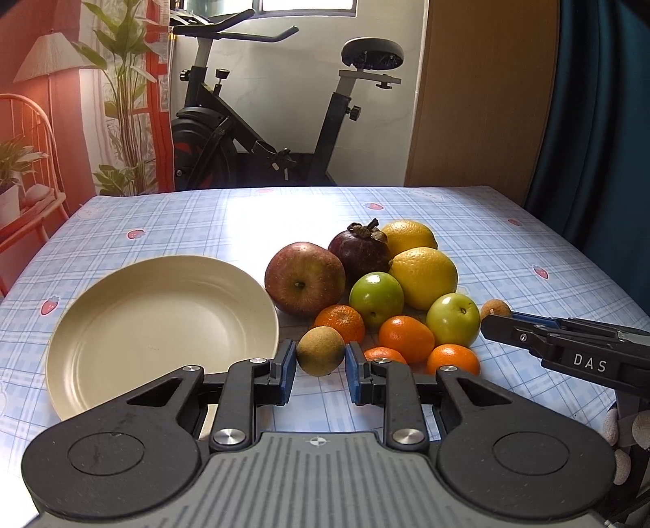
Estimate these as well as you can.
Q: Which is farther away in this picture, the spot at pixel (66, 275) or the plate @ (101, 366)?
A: spot at pixel (66, 275)
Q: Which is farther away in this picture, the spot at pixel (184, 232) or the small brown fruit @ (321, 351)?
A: spot at pixel (184, 232)
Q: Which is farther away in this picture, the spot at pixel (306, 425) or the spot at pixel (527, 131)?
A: spot at pixel (527, 131)
